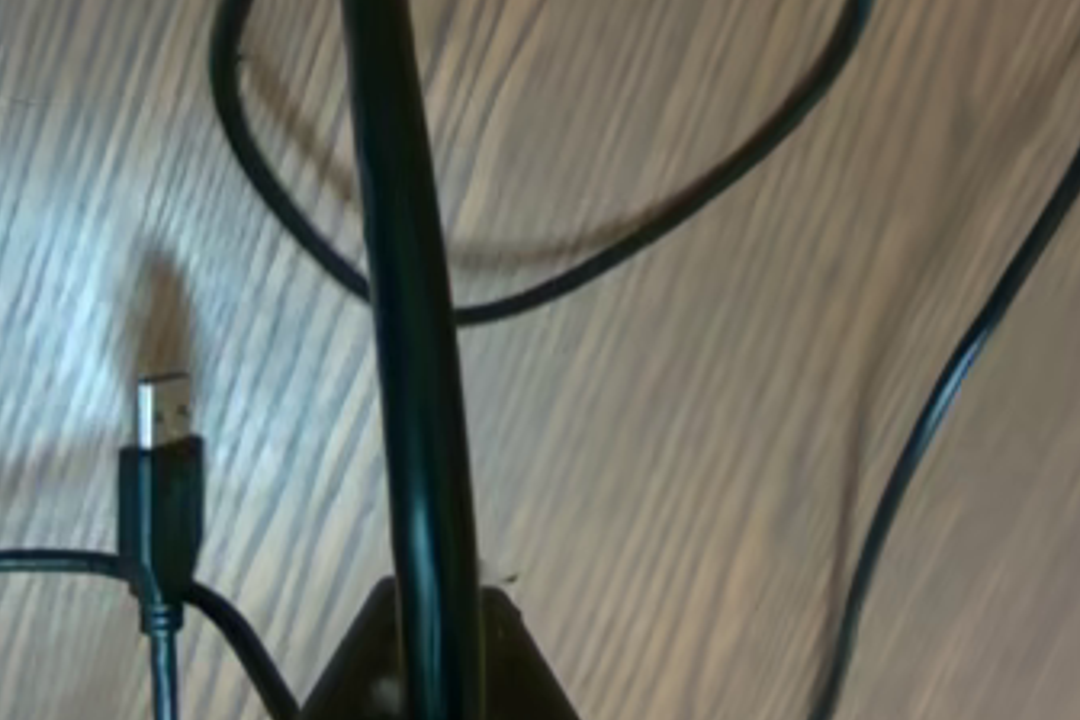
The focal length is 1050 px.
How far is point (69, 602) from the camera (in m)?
0.237
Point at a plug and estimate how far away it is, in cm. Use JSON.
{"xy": [165, 454], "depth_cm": 23.1}
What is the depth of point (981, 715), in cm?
34.3
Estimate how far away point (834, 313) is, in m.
0.273
